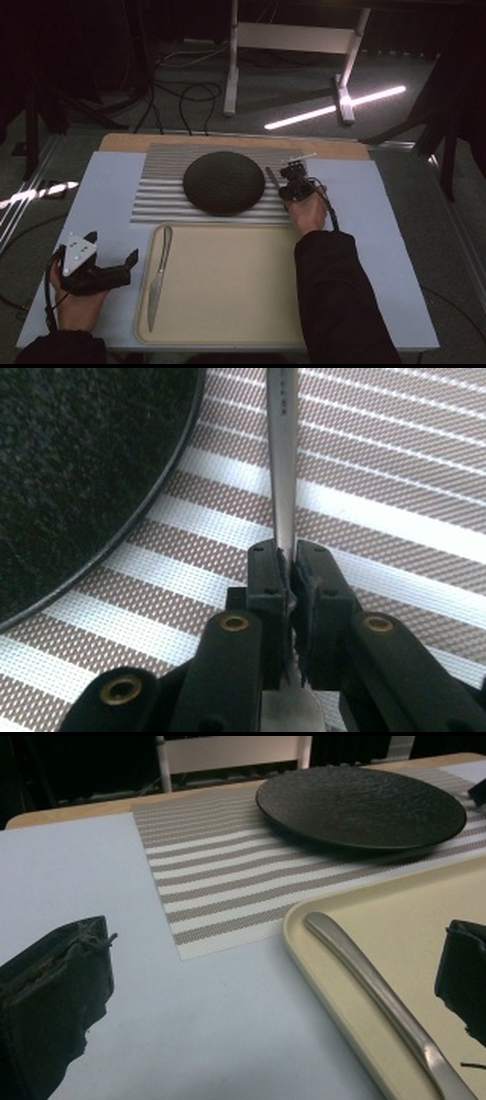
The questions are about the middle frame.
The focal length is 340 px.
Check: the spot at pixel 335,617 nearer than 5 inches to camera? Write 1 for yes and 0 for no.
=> 1
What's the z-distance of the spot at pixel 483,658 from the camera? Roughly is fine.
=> 11 centimeters
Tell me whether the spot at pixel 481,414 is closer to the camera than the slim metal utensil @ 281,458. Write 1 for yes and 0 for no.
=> 0
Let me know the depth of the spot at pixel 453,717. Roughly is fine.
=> 5 centimeters
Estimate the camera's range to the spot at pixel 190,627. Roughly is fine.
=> 12 centimeters
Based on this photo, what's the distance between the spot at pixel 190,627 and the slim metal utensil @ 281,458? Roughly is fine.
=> 6 centimeters
